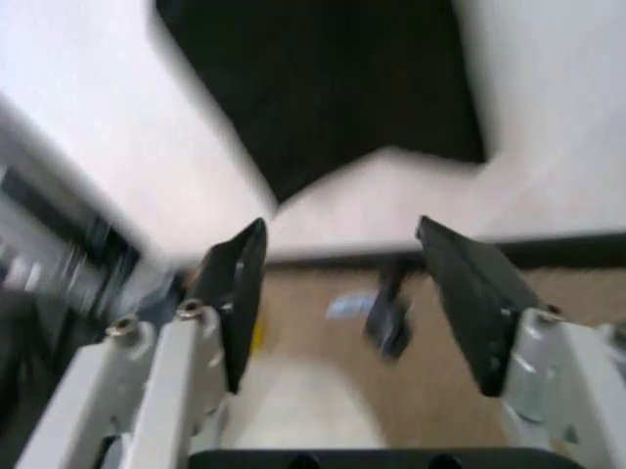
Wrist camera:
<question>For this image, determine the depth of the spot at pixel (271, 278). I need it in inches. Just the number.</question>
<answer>30.4</answer>
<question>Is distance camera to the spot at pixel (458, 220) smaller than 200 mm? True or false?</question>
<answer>False.</answer>
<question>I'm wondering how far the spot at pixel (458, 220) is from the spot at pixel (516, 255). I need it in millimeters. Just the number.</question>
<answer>86</answer>
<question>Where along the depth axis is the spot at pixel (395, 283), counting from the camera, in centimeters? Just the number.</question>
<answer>55.9</answer>
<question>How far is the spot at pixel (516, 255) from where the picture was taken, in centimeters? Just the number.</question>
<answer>43.7</answer>
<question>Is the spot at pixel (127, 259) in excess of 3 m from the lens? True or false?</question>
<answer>False.</answer>
